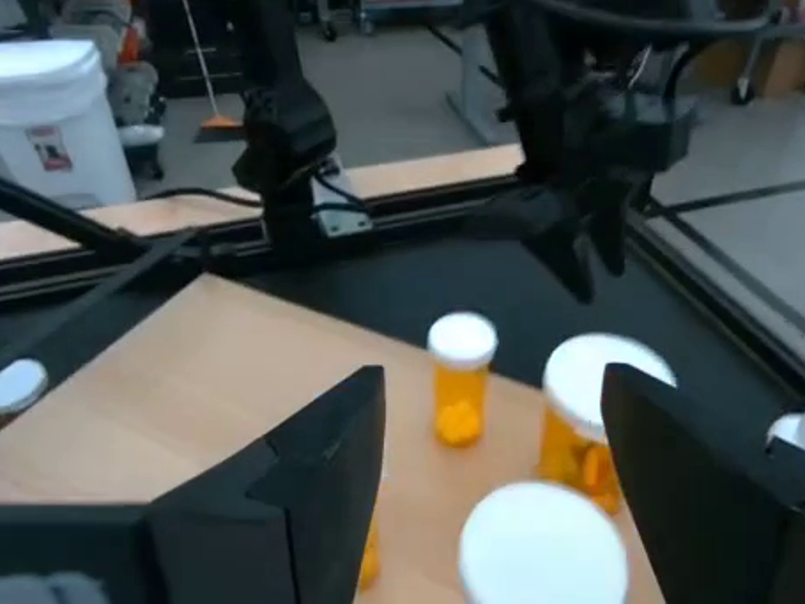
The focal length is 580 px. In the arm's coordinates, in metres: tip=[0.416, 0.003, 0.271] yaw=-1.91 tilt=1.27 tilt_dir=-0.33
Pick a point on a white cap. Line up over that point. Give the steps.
White cap: at (544, 553)
Going straight down, the gripper lands at: (482, 566)
Gap right in the image ≈ 0.017 m
Gap up in the image ≈ 0.003 m
Image right, in the arm's axes = (cos(yaw), sin(yaw)) = (cos(-1.91), sin(-1.91)) = (-0.333, -0.943)
Image up, in the arm's axes = (-sin(yaw), cos(yaw)) = (0.943, -0.333)
Move = gap right × image right + gap up × image up = 0.017 × (-0.333, -0.943) + 0.003 × (0.943, -0.333) = (-0.003, -0.017) m
New position = tip + move = (0.416, 0.003) + (-0.003, -0.017) = (0.413, -0.014) m
Distance to move = √((-0.003)² + (-0.017)²) = 0.017 m
Already lined up (within 0.02 m)? 0.017 < 0.02, so yes
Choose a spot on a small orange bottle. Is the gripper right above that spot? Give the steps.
Small orange bottle: at (460, 335)
Going straight down, the gripper lands at: (482, 566)
Gap right in the image ≈ -0.004 m
Gap up in the image ≈ 0.094 m
Image right, in the arm's axes = (cos(yaw), sin(yaw)) = (cos(-1.91), sin(-1.91)) = (-0.333, -0.943)
Image up, in the arm's axes = (-sin(yaw), cos(yaw)) = (0.943, -0.333)
Move = gap right × image right + gap up × image up = -0.004 × (-0.333, -0.943) + 0.094 × (0.943, -0.333) = (0.090, -0.028) m
New position = tip + move = (0.416, 0.003) + (0.090, -0.028) = (0.506, -0.025) m
Distance to move = √(0.090² + (-0.028)²) = 0.094 m
Lined up (within 0.02 m)? 0.094 ≥ 0.02, so no
